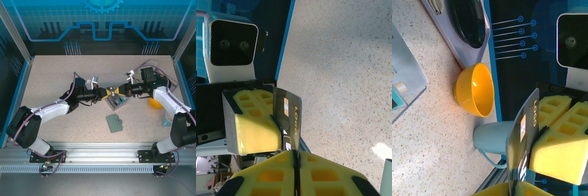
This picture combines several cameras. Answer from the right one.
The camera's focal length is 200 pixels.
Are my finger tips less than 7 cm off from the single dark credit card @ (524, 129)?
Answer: Yes.
